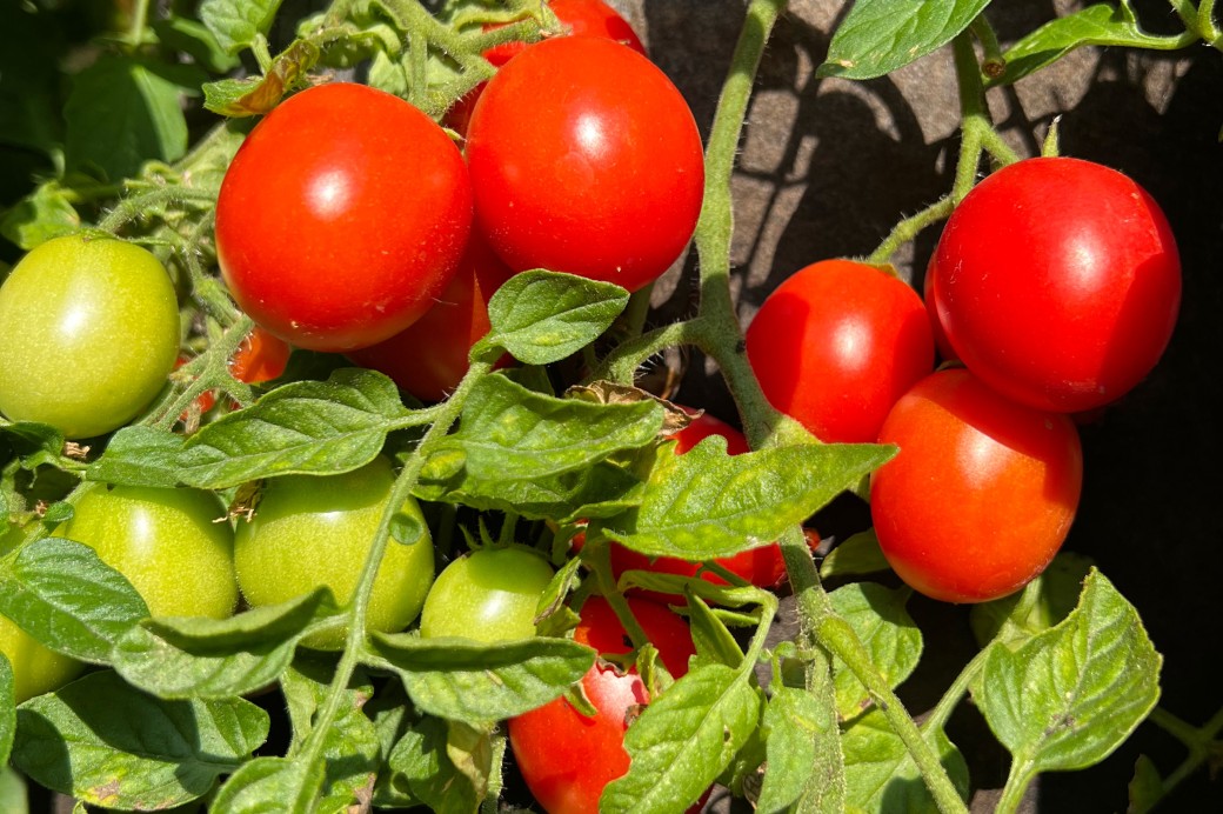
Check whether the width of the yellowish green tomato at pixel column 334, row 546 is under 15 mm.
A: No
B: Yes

A

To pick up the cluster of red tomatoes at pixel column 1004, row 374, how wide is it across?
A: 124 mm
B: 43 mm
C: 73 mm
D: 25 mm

C

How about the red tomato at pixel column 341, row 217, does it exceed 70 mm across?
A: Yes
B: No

B

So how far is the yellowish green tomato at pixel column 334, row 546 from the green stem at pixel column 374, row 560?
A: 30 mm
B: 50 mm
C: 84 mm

A

